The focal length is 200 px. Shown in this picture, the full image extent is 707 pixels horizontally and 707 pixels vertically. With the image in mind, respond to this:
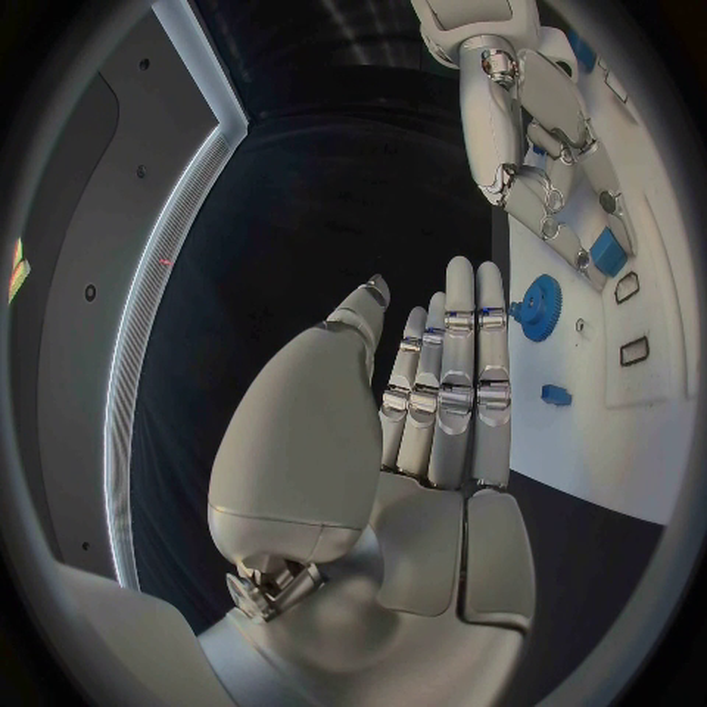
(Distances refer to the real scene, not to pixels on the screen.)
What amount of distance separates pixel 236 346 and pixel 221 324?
0.130 m

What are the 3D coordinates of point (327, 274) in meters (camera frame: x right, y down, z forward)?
(-0.101, -0.214, 0.649)

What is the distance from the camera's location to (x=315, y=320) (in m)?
0.627

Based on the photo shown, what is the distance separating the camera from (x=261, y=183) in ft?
2.696

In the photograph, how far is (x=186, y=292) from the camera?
0.801m

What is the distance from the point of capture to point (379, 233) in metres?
0.640

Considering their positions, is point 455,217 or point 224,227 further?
point 224,227

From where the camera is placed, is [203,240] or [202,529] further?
[203,240]

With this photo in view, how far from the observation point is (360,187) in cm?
69.0

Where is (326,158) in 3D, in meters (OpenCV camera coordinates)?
(-0.148, -0.735, 0.761)

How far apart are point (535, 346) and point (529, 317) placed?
1.17 inches

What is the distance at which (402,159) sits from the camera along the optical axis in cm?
68.5

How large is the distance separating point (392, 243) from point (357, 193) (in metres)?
0.246

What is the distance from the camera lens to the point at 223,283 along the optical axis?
0.745 meters

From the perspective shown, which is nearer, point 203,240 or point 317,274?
point 317,274

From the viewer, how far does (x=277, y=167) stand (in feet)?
2.695

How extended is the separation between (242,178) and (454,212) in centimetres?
113.1

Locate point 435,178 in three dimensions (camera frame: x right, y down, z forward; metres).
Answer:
(0.307, -0.558, 0.645)

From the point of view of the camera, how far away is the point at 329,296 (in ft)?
2.082

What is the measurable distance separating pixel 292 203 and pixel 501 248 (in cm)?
79.7

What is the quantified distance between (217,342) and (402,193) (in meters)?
0.869
